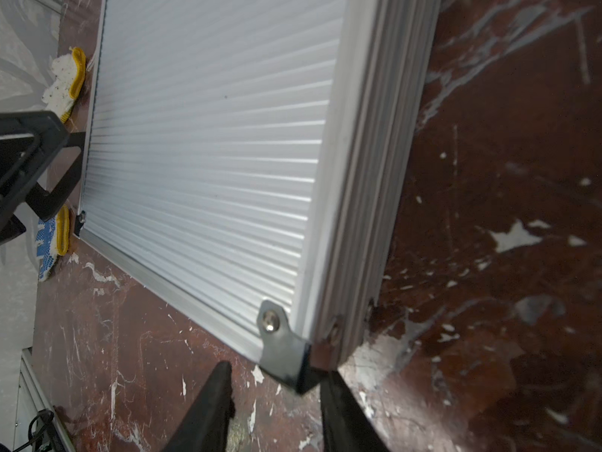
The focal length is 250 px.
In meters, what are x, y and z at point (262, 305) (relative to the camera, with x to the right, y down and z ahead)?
(-0.013, 0.024, 0.079)

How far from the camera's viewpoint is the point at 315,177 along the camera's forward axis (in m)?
0.068

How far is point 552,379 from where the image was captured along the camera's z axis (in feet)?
0.308

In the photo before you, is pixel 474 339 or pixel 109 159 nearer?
pixel 474 339

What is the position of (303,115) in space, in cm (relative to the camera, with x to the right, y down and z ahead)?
(0.0, -3.1, 7.7)

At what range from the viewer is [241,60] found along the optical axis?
0.302ft

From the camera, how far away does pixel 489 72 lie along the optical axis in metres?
0.107

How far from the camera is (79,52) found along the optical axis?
1.167ft

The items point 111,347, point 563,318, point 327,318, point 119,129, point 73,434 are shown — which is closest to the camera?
point 327,318

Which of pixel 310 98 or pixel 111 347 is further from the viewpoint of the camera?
pixel 111 347

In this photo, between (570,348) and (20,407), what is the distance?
0.869 m

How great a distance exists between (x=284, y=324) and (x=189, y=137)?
84mm

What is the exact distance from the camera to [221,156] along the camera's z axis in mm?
96

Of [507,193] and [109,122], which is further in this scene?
[109,122]

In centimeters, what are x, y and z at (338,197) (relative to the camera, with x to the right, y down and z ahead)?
(0.9, -0.7, 6.5)

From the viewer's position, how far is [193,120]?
105 mm

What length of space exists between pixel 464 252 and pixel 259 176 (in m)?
0.085

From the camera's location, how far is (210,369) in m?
0.178

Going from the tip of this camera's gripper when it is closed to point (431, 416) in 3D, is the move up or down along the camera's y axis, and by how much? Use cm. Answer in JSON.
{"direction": "down", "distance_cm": 2.1}

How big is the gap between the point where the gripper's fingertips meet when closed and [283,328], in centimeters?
3.4

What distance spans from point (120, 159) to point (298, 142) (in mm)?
127

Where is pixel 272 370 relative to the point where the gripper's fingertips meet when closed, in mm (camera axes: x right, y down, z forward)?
(2, -13, -23)

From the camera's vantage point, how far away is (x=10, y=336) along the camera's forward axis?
1.571ft

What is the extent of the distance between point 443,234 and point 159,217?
12.6 cm

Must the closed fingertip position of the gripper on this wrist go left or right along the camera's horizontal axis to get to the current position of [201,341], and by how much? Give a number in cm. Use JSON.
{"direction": "left", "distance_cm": 6.5}

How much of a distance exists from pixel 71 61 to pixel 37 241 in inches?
12.41

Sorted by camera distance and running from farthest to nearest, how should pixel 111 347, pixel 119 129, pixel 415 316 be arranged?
pixel 111 347
pixel 119 129
pixel 415 316
